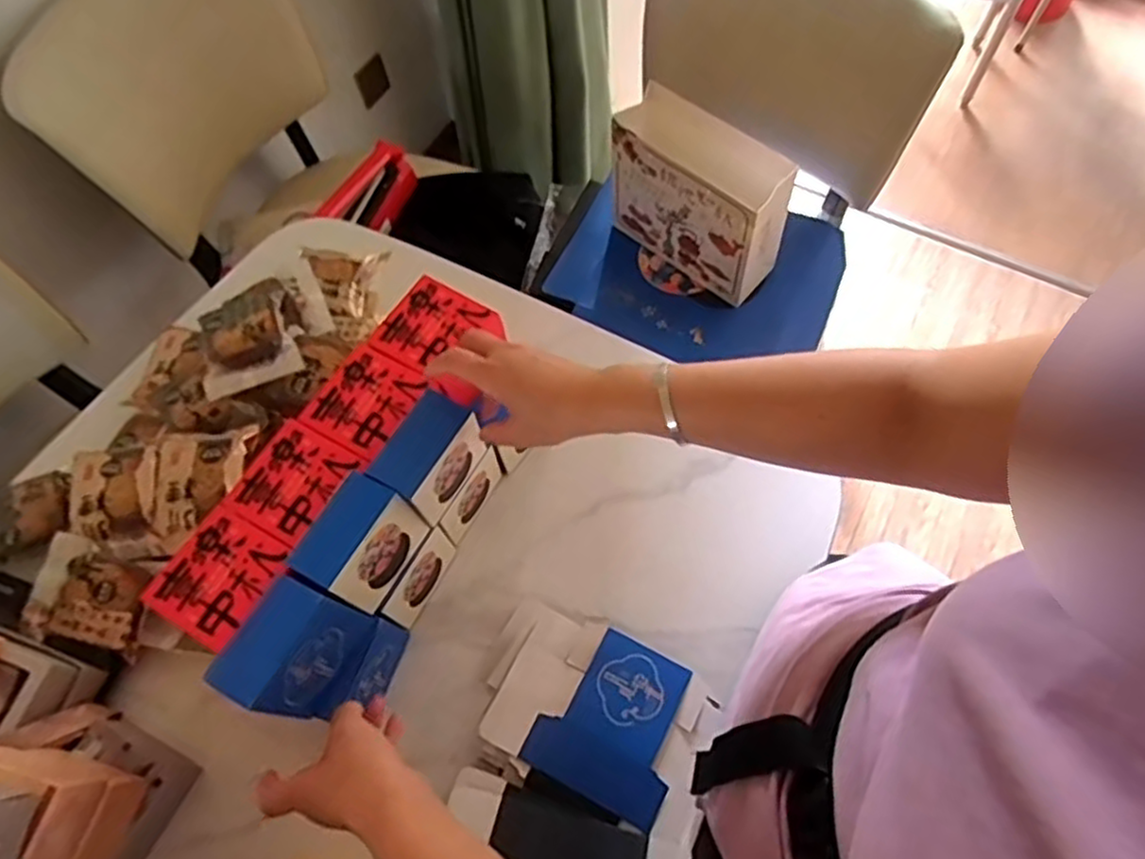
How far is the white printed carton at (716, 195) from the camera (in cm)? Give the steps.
Endpoints: (612, 142), (781, 241)
Real span ≈ 29.9 cm
Apparent span = √((781 − 612)² + (241 − 142)²) = 196 px
Focal length ≈ 720 px
Depth = focal length × real span / apparent span = 720 × 29.9 / 196 = 109.8 cm
